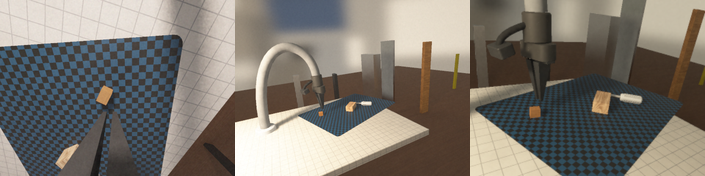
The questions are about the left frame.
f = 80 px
<question>Does the camera see the block @ column 104, row 95 from a shorter distance than the point at column 108, row 129? Answer in JSON.</question>
<answer>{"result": true}</answer>
<question>Does the camera see the point at column 44, row 52 from a shorter distance than the point at column 213, row 114? Answer in JSON.</question>
<answer>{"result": true}</answer>
<question>Does the camera see the point at column 51, row 134 from a shorter distance than the point at column 169, row 21? Answer in JSON.</question>
<answer>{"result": false}</answer>
